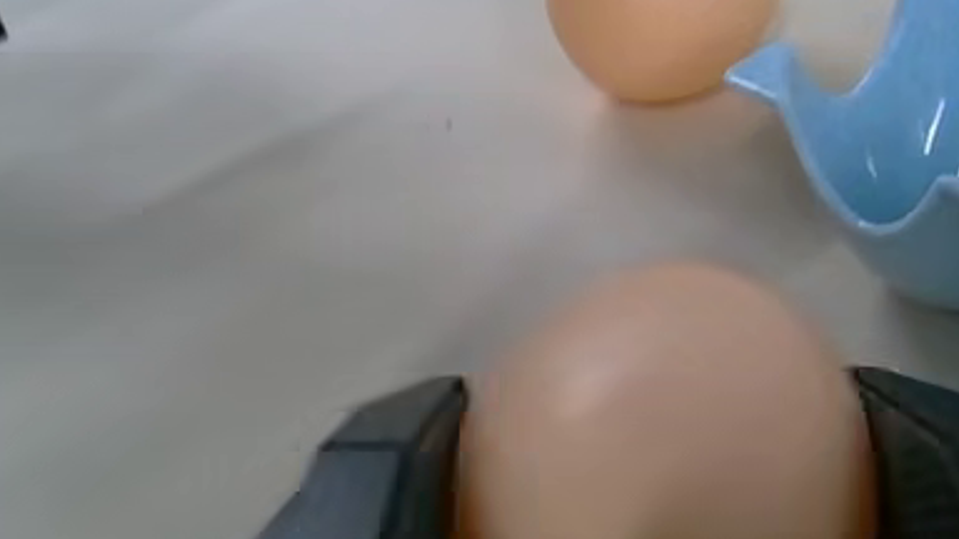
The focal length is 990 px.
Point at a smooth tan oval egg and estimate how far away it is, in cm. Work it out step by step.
Position in the image: (655, 505)
Edges: (455, 520), (875, 520)
Size in pixels = 875 - 455 = 420 px
Actual size ≈ 3.7 cm
Depth = focal length × actual size / size in pixels = 990 × 3.7 / 420 = 8.7 cm
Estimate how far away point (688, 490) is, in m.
0.08
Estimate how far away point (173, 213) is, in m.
0.18
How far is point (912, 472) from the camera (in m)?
0.08
